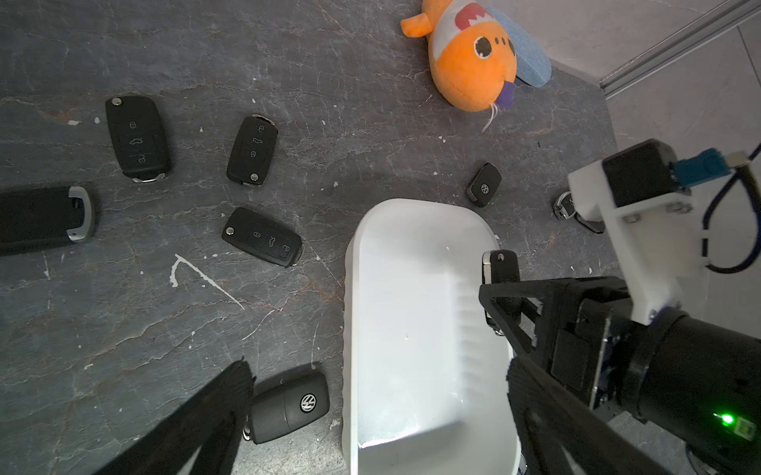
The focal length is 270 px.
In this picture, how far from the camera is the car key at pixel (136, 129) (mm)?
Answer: 215 mm
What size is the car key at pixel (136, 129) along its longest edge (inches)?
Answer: 2.7 in
